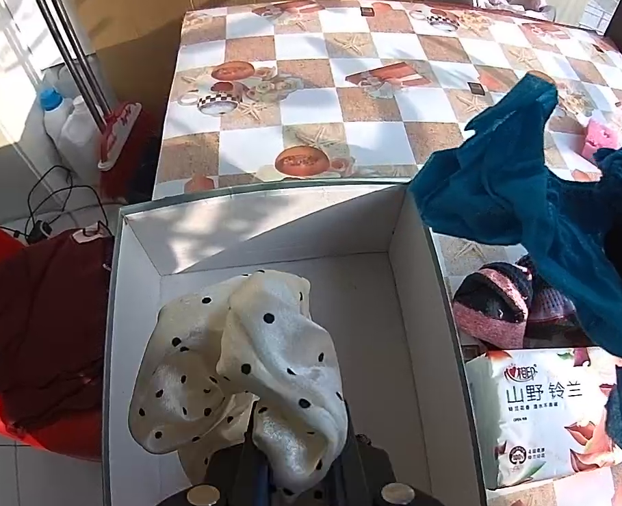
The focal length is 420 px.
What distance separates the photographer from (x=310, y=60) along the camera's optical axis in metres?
0.496

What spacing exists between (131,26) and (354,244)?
0.833 metres

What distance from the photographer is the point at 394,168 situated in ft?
1.346

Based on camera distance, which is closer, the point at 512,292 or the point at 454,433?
the point at 454,433

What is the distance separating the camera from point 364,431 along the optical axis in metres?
0.286

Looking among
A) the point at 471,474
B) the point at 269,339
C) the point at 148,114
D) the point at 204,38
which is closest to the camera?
the point at 269,339

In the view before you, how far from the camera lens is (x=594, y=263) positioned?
8.5 centimetres

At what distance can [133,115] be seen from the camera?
96.9cm

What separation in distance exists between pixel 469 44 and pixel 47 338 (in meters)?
0.772

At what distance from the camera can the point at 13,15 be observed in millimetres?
768

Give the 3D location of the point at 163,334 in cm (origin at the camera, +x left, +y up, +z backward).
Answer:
(3.9, -2.1, -10.4)

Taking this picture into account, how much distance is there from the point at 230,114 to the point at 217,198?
20.7 cm

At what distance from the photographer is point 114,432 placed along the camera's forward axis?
0.664ft

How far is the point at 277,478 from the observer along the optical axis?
8.3 centimetres

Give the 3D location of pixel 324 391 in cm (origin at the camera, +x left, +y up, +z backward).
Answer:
(-0.3, -3.1, -9.0)

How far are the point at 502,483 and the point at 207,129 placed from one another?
42.1cm

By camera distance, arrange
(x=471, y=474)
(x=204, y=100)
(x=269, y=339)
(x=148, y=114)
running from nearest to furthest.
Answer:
(x=269, y=339)
(x=471, y=474)
(x=204, y=100)
(x=148, y=114)

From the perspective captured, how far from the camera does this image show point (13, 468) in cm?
71.3

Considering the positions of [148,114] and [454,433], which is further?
[148,114]

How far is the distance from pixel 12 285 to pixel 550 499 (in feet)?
2.516

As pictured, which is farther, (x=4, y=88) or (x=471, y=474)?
(x=4, y=88)

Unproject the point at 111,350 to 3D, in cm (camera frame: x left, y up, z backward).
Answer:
(11.6, -5.4, -22.0)

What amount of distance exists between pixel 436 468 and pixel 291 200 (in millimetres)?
212
